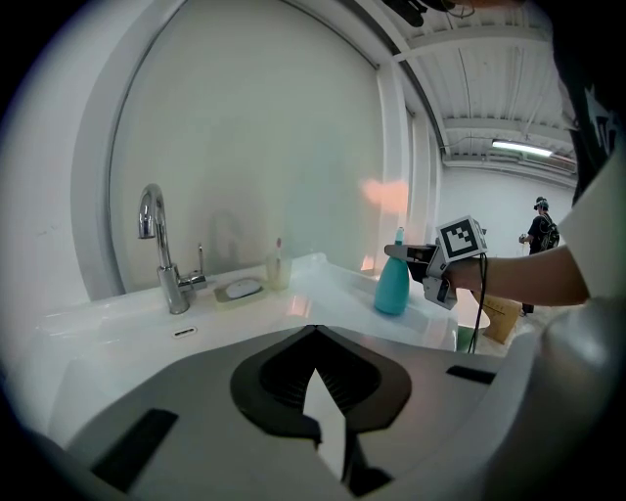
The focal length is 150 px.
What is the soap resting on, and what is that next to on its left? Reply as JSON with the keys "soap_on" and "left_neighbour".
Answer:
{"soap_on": "soap dish", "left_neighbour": "faucet"}
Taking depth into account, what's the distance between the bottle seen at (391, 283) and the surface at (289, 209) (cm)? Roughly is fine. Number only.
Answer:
49
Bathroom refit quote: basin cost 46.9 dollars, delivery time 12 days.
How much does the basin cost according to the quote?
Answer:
The basin costs 46.9 dollars.
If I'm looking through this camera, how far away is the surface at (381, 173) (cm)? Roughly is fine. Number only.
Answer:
110
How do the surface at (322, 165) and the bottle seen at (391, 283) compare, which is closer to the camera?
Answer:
bottle seen at (391, 283)
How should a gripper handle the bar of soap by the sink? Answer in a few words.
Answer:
Gently, since it may be slippery.
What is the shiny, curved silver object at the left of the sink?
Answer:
It is a faucet.
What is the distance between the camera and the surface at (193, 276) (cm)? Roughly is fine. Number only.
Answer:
27
